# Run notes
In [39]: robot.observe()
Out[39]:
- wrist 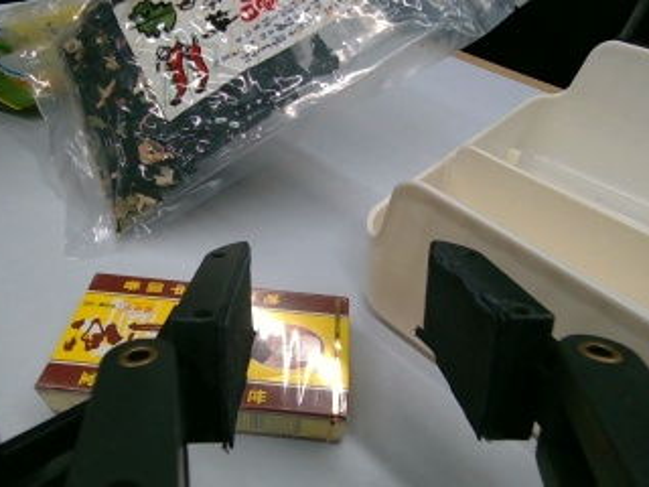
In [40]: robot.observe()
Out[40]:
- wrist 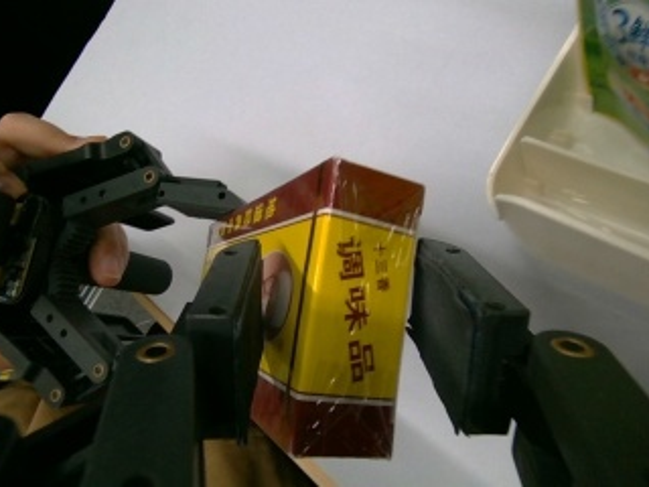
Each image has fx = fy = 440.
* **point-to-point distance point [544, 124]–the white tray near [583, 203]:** 0.041 m
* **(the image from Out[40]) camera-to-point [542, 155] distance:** 0.187 m
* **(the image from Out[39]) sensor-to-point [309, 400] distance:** 0.168 m
